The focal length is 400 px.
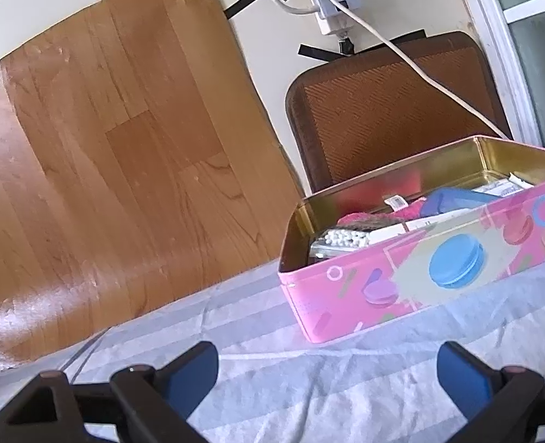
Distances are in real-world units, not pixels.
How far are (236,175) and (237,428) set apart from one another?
1.501 ft

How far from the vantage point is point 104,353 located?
1.735 feet

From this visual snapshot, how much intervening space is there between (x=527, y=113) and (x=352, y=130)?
30.2 centimetres

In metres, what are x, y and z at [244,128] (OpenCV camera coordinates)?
(-0.048, -0.150, 0.648)

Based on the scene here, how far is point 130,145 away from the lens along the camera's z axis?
0.649 m

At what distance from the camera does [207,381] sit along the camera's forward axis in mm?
120

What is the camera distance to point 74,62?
23.58 inches

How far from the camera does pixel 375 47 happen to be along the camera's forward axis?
613mm

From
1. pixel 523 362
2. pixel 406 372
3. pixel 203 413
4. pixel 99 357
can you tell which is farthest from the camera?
pixel 99 357

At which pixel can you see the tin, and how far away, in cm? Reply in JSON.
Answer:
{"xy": [443, 278], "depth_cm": 30.3}

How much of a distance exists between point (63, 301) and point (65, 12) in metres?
0.535

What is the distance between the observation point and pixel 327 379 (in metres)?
0.282

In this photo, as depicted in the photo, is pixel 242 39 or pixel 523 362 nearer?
pixel 523 362

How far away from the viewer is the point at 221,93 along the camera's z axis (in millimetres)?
633

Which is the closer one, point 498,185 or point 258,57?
point 498,185

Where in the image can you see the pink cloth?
[405, 213]

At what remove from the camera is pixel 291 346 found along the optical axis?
13.65 inches

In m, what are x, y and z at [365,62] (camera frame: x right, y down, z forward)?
(0.141, -0.258, 0.602)

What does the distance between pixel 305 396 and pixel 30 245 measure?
0.658 meters
